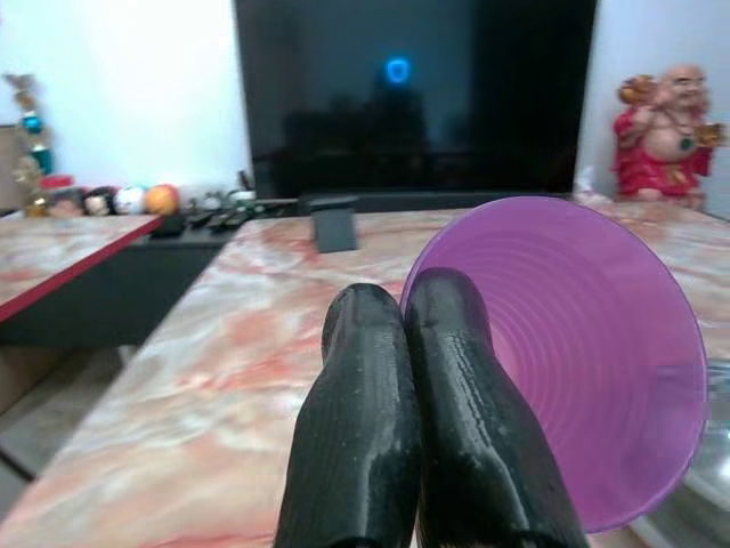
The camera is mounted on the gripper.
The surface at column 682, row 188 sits 142 centimetres from the camera.
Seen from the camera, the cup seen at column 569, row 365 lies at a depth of 14 centimetres.
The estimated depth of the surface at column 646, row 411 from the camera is 12 centimetres.
